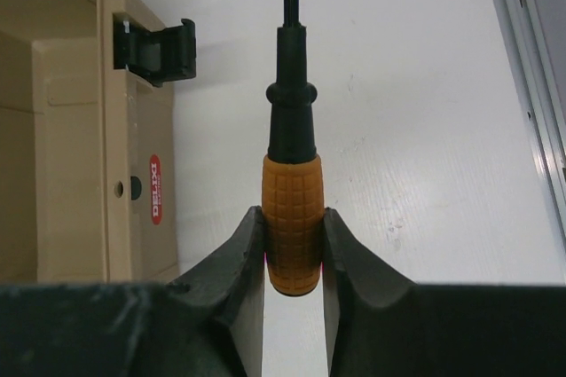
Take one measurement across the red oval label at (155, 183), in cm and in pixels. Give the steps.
Real size ~ 7.9 cm
Edges: (154, 154), (157, 224)
Size in pixels = sqrt((157 - 154)**2 + (224 - 154)**2) = 70 px
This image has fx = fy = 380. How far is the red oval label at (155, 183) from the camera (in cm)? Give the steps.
Distance = focal length * real size / size in pixels = 380 * 7.9 / 70 = 42.9 cm
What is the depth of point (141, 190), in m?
0.376
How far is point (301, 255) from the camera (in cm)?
13.4
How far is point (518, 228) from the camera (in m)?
0.455
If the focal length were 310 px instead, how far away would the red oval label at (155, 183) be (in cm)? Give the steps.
Distance = focal length * real size / size in pixels = 310 * 7.9 / 70 = 35.0 cm
